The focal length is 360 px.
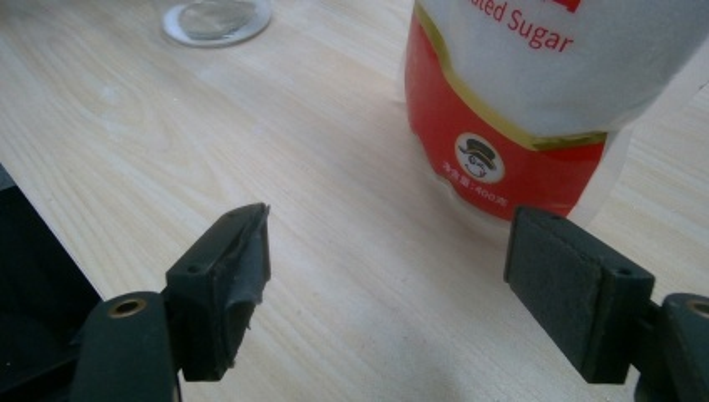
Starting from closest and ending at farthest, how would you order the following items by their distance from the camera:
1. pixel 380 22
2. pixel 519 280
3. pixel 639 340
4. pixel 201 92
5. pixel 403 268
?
pixel 639 340 → pixel 519 280 → pixel 403 268 → pixel 201 92 → pixel 380 22

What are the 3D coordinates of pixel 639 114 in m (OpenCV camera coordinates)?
(0.079, -0.024, 0.099)

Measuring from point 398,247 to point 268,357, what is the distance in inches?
2.72

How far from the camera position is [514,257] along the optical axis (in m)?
0.094

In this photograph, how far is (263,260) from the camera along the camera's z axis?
9.3cm

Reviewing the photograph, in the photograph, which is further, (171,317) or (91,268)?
(91,268)

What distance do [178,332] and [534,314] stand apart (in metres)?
0.078

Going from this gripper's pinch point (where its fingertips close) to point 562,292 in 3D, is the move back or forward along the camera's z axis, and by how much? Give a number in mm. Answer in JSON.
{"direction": "back", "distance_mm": 36}

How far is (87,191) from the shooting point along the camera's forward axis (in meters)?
0.180

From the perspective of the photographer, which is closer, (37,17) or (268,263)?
(268,263)

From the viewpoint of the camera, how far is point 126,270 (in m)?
0.154

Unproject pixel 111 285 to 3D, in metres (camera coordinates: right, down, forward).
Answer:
(-0.101, 0.035, 0.150)

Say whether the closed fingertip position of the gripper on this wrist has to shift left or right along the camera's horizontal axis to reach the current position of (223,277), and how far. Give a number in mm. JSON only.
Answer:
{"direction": "left", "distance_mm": 34}

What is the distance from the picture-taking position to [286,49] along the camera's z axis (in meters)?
0.251

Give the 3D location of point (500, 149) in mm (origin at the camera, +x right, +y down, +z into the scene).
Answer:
(51, -18, 126)

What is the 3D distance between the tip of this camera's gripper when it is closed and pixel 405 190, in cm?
7.0

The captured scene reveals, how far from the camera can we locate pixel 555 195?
129 mm

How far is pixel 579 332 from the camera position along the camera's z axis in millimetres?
71

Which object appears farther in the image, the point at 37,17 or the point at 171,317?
the point at 37,17

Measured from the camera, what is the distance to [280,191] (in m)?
0.179

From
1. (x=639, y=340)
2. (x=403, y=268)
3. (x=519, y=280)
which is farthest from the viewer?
(x=403, y=268)

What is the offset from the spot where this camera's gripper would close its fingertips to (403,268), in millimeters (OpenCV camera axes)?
(12, 22, 42)

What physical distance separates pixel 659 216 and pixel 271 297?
18.2 cm

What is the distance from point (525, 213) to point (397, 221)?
0.082 metres

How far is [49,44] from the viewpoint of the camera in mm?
259

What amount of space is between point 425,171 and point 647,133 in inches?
5.18

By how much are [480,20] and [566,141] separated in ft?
0.147
